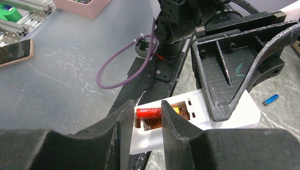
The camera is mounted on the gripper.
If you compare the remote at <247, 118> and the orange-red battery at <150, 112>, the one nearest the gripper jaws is the orange-red battery.
